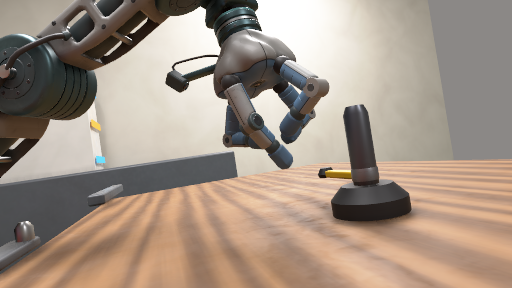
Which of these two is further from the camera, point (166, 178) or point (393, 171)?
point (166, 178)

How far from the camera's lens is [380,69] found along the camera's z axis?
12.463 feet

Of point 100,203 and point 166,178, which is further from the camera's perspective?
point 166,178

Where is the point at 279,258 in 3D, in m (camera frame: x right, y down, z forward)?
(0.020, 0.099, 0.282)

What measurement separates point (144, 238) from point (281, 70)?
288mm

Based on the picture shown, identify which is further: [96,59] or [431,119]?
[431,119]

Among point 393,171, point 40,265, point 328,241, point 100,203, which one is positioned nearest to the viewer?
point 328,241

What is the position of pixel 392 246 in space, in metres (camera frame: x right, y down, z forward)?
(0.113, 0.085, 0.270)

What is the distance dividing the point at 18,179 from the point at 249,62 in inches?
102.31

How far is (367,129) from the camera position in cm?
38.3

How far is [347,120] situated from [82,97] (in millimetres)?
339

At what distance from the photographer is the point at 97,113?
9.530ft

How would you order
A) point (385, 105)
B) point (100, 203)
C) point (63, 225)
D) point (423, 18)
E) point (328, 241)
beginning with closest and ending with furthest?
point (328, 241) < point (100, 203) < point (63, 225) < point (385, 105) < point (423, 18)

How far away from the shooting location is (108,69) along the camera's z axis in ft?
9.693

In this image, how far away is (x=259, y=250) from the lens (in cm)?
31.3

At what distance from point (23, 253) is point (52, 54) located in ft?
0.870

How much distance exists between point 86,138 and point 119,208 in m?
1.865

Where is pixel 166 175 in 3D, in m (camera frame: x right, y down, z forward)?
(-0.627, 0.221, 2.289)

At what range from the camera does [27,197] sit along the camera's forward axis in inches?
80.40

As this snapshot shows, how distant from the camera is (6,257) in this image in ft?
1.273

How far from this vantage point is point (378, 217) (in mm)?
349

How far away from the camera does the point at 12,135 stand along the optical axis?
15.98 inches

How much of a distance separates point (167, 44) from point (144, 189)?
1539 mm
